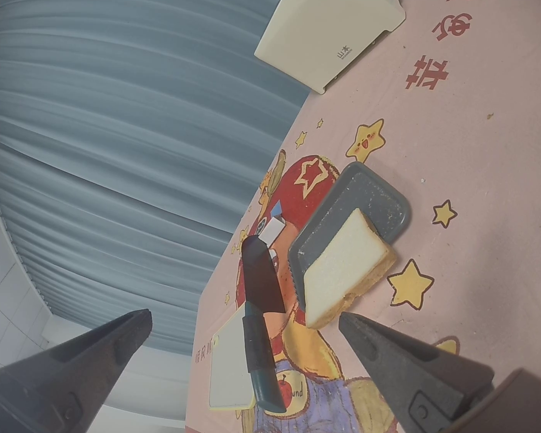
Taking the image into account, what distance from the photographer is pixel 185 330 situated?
7.257 ft

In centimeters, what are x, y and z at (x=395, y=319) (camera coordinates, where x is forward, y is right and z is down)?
(12.9, 9.6, 7.6)

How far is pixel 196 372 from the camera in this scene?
0.53 m

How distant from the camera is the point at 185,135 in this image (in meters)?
0.88

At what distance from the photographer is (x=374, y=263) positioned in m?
0.13

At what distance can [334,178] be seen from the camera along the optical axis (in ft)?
0.85

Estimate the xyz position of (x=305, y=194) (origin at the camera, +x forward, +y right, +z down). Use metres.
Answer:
(0.320, 0.056, -0.035)

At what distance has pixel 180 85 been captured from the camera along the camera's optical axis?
74.2 centimetres

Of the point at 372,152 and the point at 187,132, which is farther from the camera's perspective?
the point at 187,132

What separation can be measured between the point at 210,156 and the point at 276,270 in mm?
825

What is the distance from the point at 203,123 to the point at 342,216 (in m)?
0.88

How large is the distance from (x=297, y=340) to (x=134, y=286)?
194.3 cm

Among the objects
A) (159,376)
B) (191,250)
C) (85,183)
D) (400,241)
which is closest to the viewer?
(400,241)

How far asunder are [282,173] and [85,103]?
3.595ft

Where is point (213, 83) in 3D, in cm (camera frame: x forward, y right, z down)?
(76.6, -24.0, -59.5)

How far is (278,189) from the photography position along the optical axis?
0.43 metres

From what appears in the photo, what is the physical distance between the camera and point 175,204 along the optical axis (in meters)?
1.08

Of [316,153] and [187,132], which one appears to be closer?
[316,153]

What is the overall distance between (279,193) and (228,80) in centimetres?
68.7

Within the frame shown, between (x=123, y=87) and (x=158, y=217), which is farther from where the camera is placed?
(x=158, y=217)

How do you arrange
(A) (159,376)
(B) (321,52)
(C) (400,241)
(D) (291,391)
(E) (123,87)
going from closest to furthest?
1. (C) (400,241)
2. (D) (291,391)
3. (B) (321,52)
4. (E) (123,87)
5. (A) (159,376)

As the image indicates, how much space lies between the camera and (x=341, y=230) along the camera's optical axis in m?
0.20
